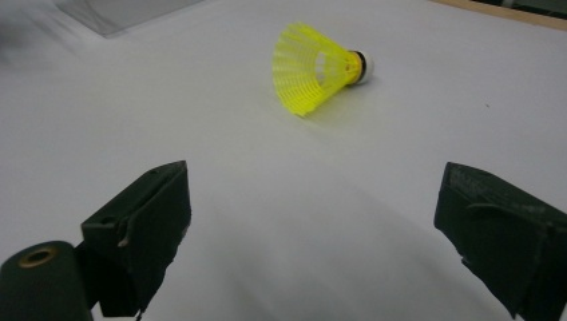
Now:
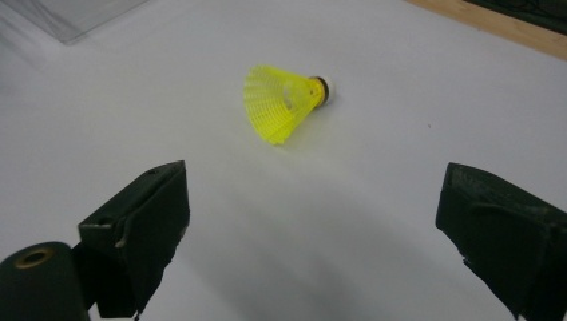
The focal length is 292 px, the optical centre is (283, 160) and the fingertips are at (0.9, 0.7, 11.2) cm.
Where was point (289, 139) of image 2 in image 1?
[318, 114]
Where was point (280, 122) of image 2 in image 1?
[310, 96]
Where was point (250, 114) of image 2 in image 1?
[278, 88]
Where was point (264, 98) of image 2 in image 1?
[294, 73]
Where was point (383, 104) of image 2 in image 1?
[427, 86]
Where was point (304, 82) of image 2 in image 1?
[340, 53]
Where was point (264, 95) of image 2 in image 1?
[294, 70]
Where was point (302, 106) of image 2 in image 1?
[335, 82]
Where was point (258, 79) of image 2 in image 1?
[289, 49]
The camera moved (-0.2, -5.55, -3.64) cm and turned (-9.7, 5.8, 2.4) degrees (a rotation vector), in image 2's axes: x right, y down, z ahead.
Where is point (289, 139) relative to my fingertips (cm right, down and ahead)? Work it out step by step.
Same point in image 1: (318, 114)
Lens distortion: small
Corrected for the turn = (318, 114) rotated by (9.7, -5.8, -2.4) degrees = (286, 61)
Shift in y = 61 − 139 = -78 px
Pixels from centre = 61 − 160 = -99 px
Depth = (focal length × move down − pixels from centre × move ahead) ÷ shift = (292 × (-5.55) − (-99) × (-3.64)) ÷ (-78) = (-1620.6 − 360.36) ÷ (-78) = -1980.96 ÷ (-78) = 25.4 cm
Right of the camera = (x − centre x) × depth ÷ focal length = (289 − 283) × 25.4 ÷ 292 = 0.5 cm
Down from the camera = (y − centre y) × depth ÷ focal length = (139 − 160) × 25.4 ÷ 292 = -1.8 cm
From the fingertips = (right, down, depth) − fingertips = (0.5, -1.8, 25.4) − (0.9, 0.7, 11.2) = (-0.4, -2.5, 14.2) cm
Between the fingers? no
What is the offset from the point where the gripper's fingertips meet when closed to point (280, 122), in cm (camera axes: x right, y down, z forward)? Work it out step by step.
Same point in image 1: (310, 96)
Lens distortion: small
Corrected for the turn = (310, 96) rotated by (9.7, -5.8, -2.4) degrees = (277, 41)
Shift in y = 41 − 122 = -81 px
Pixels from centre = 41 − 160 = -119 px
Depth = (focal length × move down − pixels from centre × move ahead) ÷ shift = (292 × (-5.55) − (-119) × (-3.64)) ÷ (-81) = (-1620.6 − 433.16) ÷ (-81) = -2053.76 ÷ (-81) = 25.4 cm
Right of the camera = (x − centre x) × depth ÷ focal length = (280 − 283) × 25.4 ÷ 292 = -0.3 cm
Down from the camera = (y − centre y) × depth ÷ focal length = (122 − 160) × 25.4 ÷ 292 = -3.3 cm
From the fingertips = (right, down, depth) − fingertips = (-0.3, -3.3, 25.4) − (0.9, 0.7, 11.2) = (-1.2, -4.0, 14.2) cm
Between the fingers? no
